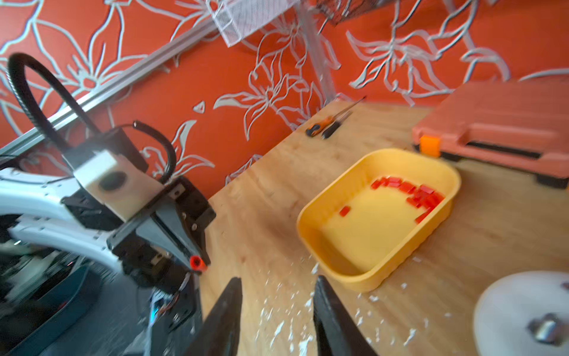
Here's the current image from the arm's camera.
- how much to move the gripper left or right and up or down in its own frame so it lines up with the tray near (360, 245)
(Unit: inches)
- It's 5.7 in right and 6.9 in down in the gripper's frame.
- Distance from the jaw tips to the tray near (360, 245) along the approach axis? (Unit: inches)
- Around 7.9 in to go.
